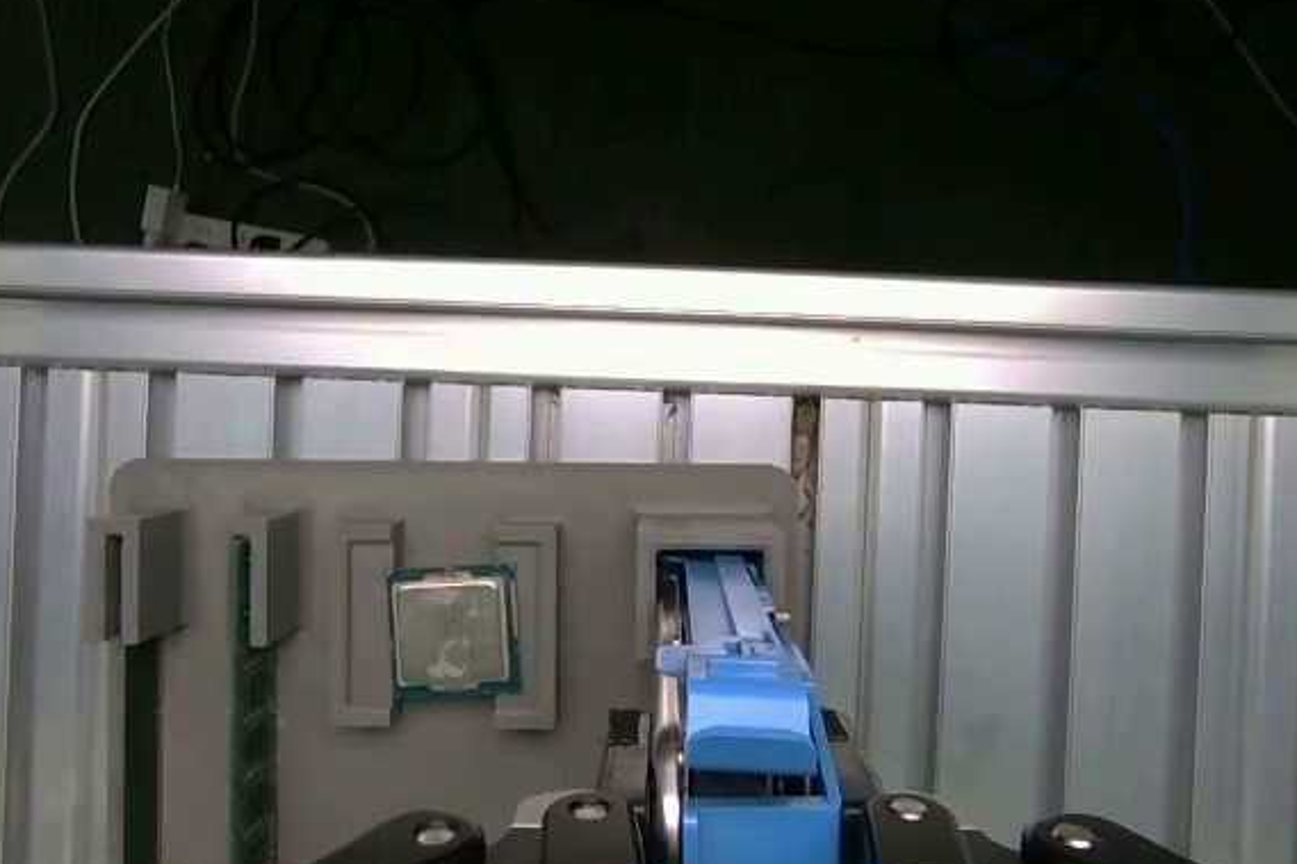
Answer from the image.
[request] How broad is the processor chip (cm)? Format: JSON
[reply] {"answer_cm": 3.5}
[request] What's the camera's distance to the processor chip (cm)? Format: JSON
[reply] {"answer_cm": 25.7}
